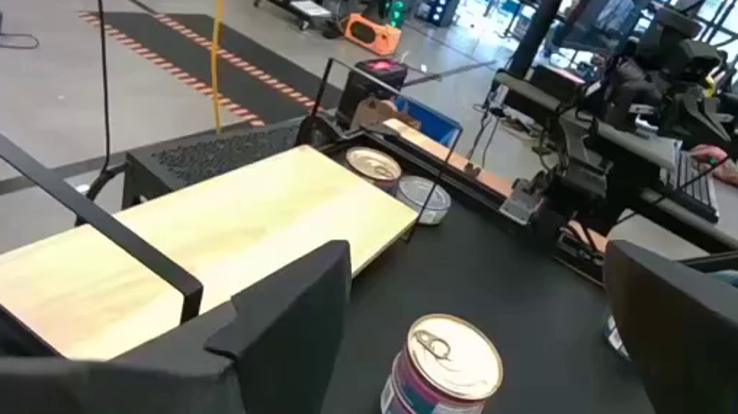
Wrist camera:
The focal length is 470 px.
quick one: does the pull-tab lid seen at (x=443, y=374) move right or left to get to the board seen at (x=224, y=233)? left
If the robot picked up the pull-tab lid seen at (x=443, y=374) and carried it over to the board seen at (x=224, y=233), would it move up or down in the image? up
